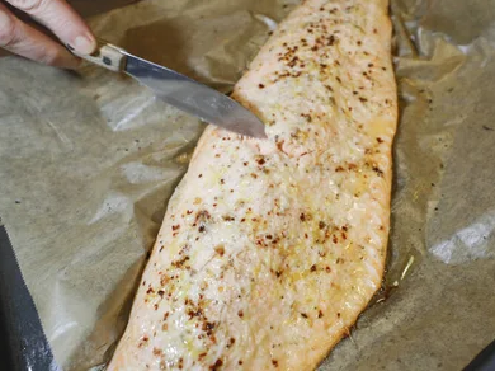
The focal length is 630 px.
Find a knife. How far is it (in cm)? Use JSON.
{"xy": [180, 92], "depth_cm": 43.6}
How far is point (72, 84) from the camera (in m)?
0.484
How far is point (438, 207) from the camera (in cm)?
42.7
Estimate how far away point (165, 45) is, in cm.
52.1
